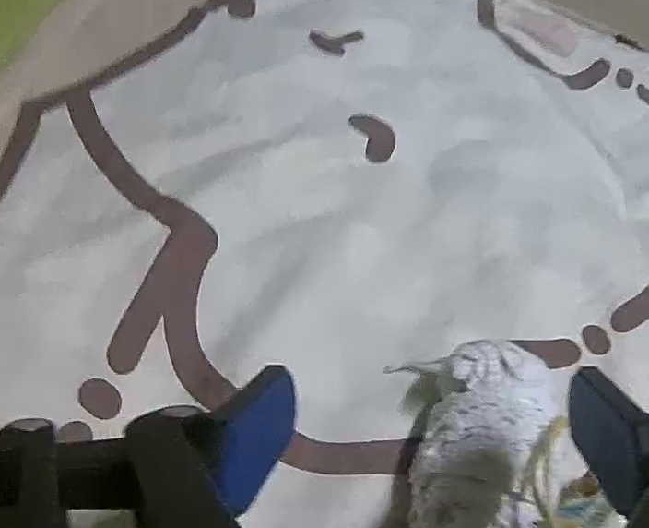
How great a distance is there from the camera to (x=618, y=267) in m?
0.29

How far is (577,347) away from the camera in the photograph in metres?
0.26

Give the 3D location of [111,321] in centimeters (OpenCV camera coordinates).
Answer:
(-7.1, 1.9, 22.0)

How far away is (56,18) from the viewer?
32.0 cm

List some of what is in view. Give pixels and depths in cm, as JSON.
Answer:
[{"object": "pouch", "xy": [588, 522], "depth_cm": 15.3}, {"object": "grey-white plush toy", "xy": [477, 462], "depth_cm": 18.0}, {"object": "blanket", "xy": [344, 175], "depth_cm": 29.1}]

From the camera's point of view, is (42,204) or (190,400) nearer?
(190,400)

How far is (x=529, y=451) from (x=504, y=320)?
0.299ft

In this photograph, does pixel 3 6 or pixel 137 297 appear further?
pixel 3 6

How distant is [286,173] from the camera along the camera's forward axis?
0.28 metres

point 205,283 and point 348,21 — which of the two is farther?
point 348,21

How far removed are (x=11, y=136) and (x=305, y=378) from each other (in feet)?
0.52

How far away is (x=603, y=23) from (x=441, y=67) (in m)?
0.19

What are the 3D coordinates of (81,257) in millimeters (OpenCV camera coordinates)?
(-86, -1, 233)

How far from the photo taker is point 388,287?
0.26 metres

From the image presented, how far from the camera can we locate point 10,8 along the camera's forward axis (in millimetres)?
531

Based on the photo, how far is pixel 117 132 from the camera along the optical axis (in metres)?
0.28

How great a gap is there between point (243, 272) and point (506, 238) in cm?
11.8

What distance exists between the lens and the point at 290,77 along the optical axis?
1.057 ft
